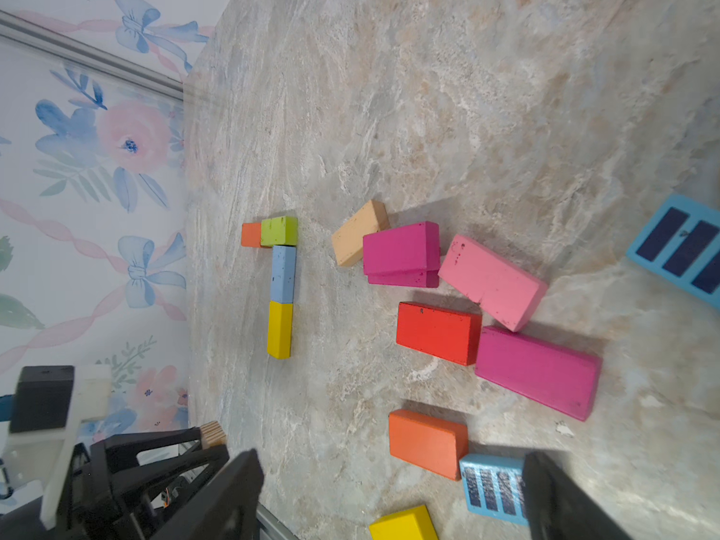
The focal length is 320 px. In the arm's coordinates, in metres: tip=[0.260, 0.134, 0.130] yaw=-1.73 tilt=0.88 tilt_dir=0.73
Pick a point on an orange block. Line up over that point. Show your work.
Orange block: pixel (250, 234)
Going straight down, the gripper lands at: (535, 396)
Offset right in the picture ≈ -0.360 m
Offset up in the picture ≈ 0.128 m
Picture right, in the arm's axes = (cos(yaw), sin(yaw)) = (cos(-1.73), sin(-1.73)) = (-0.159, -0.987)
Picture up, in the arm's axes = (-sin(yaw), cos(yaw)) = (0.987, -0.159)
Move = offset right × picture right + offset up × picture up = -0.360 × (-0.159, -0.987) + 0.128 × (0.987, -0.159) = (0.184, 0.335) m
Target = tip + move = (0.260, 0.134) + (0.184, 0.335) = (0.444, 0.469) m
Length of the move = √(0.184² + 0.335²) = 0.382 m
Lined up already (within 0.02 m)? 0.382 ≥ 0.02, so no
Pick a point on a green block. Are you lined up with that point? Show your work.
Green block: pixel (280, 231)
Going straight down, the gripper lands at: (535, 396)
Offset right in the picture ≈ -0.280 m
Offset up in the picture ≈ 0.121 m
Picture right, in the arm's axes = (cos(yaw), sin(yaw)) = (cos(-1.73), sin(-1.73)) = (-0.159, -0.987)
Picture up, in the arm's axes = (-sin(yaw), cos(yaw)) = (0.987, -0.159)
Move = offset right × picture right + offset up × picture up = -0.280 × (-0.159, -0.987) + 0.121 × (0.987, -0.159) = (0.164, 0.257) m
Target = tip + move = (0.260, 0.134) + (0.164, 0.257) = (0.424, 0.391) m
Length of the move = √(0.164² + 0.257²) = 0.305 m
Lined up (within 0.02 m)? 0.305 ≥ 0.02, so no
